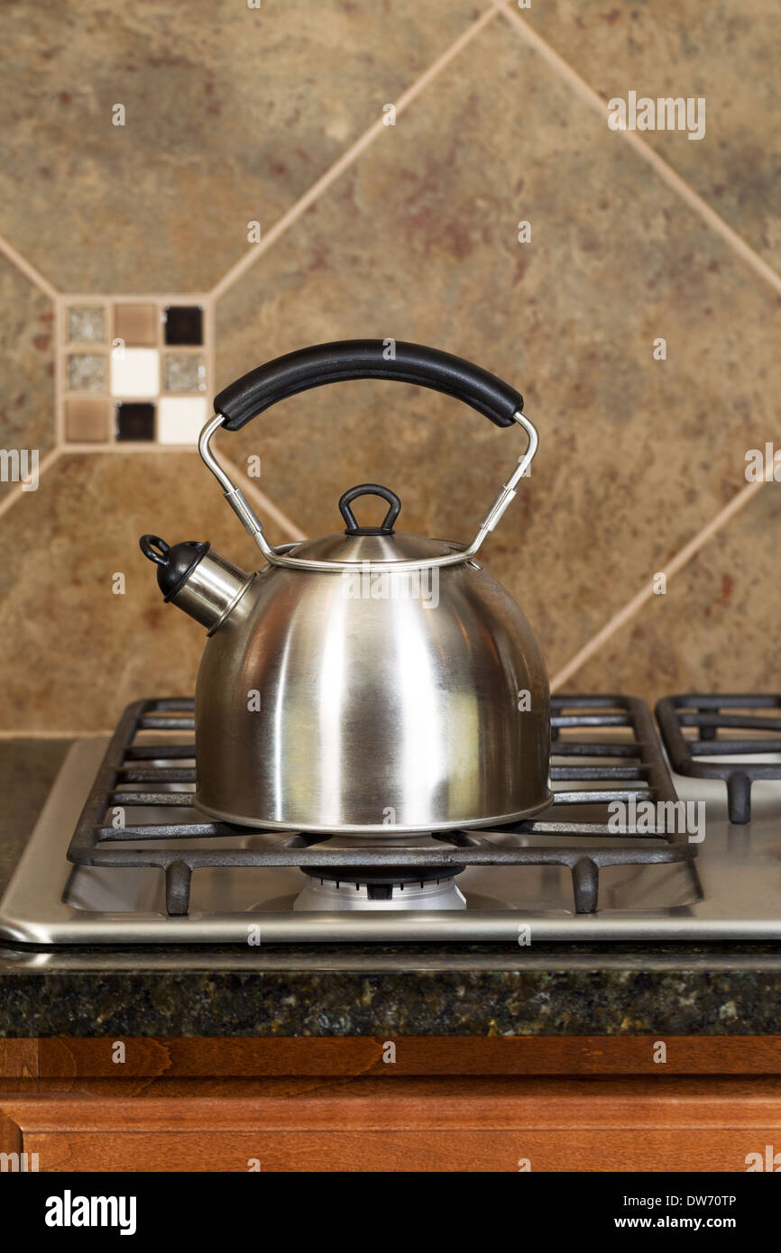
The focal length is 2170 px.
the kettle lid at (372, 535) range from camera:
121 centimetres
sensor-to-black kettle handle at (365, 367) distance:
122 centimetres
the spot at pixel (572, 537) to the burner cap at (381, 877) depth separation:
44 centimetres
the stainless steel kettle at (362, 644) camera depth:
115 centimetres
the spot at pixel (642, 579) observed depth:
160 centimetres
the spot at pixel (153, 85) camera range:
155 centimetres
